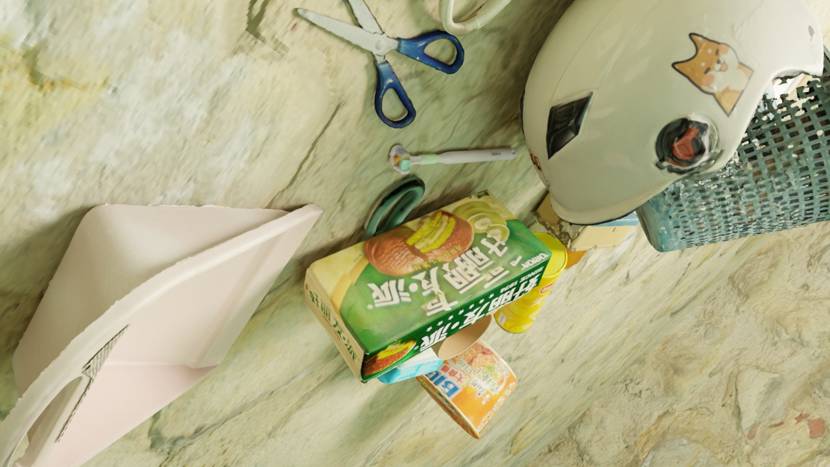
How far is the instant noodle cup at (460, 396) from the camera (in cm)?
97.5
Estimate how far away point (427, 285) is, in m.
0.59
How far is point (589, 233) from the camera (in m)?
0.84
